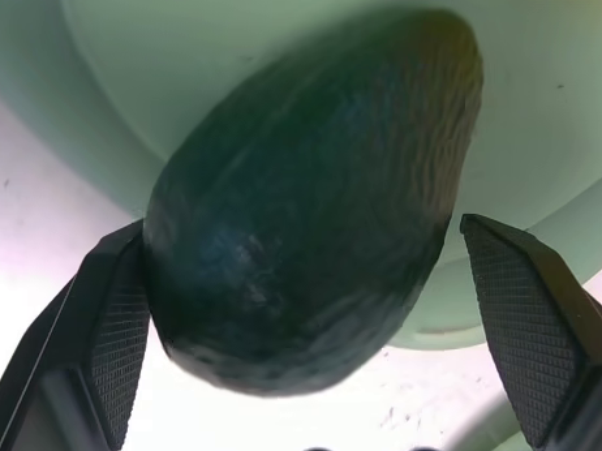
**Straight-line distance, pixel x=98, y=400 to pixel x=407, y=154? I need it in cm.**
7.2cm

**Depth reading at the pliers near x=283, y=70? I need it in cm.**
I can't find the pliers in this picture.

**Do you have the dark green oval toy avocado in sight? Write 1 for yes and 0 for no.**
1

